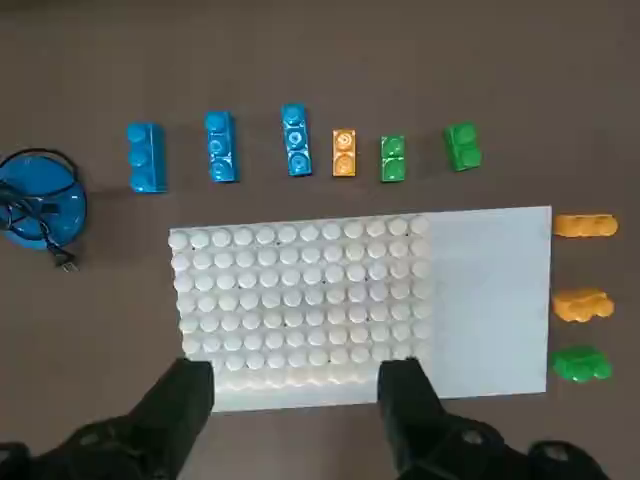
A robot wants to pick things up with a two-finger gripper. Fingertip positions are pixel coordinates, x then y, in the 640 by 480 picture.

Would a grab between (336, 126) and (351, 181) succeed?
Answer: Yes

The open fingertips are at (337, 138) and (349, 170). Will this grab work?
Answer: No

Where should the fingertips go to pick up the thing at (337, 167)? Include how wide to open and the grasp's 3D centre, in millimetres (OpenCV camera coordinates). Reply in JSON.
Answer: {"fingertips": [[326, 153], [361, 153]], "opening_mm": 49, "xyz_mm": [30, -128, 548]}

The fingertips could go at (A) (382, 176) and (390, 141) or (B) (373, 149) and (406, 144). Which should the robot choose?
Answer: B

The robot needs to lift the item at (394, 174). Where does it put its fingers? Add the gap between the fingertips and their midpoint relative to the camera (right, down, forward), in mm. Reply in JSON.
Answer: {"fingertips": [[372, 160], [407, 159]], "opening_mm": 50, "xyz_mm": [95, -120, 548]}

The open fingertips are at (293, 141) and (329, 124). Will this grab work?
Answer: No

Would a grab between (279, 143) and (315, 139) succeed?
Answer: Yes

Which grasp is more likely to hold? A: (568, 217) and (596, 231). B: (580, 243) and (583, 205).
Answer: B

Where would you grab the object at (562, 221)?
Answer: [[581, 240], [583, 208]]

